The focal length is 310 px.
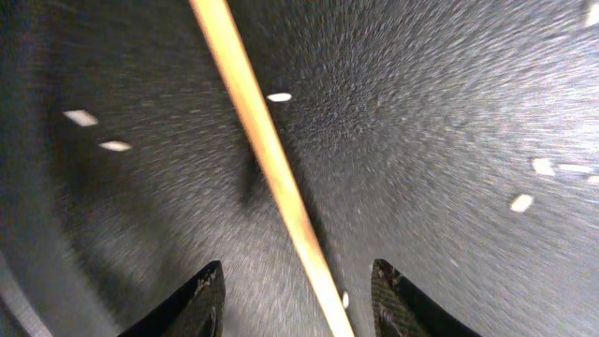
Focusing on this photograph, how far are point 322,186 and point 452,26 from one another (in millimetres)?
57

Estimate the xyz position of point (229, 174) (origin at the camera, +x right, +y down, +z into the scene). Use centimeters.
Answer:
(-2.3, 0.2, 9.8)

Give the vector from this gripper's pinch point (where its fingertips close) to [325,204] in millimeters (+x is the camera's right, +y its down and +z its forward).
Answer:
(9, -22, 6)

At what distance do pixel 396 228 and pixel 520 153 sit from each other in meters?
0.044

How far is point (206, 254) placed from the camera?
0.110 m

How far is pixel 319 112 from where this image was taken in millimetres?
89

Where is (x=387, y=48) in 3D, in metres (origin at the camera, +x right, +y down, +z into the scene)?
(0.023, -0.032, 0.081)

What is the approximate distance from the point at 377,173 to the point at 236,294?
7.2cm

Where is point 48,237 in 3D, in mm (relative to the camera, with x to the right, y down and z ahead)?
(-92, 25, 110)

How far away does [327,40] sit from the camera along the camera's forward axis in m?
0.081

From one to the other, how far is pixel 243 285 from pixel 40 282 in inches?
3.18

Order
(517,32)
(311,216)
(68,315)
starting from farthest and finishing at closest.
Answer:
(68,315) > (311,216) > (517,32)

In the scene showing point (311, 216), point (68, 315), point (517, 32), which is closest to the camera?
point (517, 32)

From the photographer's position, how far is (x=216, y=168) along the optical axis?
97 millimetres

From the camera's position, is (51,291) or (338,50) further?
(51,291)

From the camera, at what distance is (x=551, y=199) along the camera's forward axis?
0.319 ft

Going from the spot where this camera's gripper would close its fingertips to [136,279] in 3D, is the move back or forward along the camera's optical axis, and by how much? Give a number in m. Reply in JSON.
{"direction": "forward", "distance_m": 0.021}

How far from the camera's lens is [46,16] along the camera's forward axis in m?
0.080

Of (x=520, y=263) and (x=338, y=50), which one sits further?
(x=520, y=263)

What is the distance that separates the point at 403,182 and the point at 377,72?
0.035 metres

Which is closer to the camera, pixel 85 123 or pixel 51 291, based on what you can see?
pixel 85 123

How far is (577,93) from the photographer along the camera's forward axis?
8.4 centimetres

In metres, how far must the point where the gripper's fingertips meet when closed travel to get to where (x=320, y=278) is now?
0.020

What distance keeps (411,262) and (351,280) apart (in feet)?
0.075

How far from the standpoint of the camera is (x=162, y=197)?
0.101 meters

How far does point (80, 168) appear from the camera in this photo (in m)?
0.098

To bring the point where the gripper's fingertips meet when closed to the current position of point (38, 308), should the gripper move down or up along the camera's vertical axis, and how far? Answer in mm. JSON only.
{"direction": "down", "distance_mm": 24}
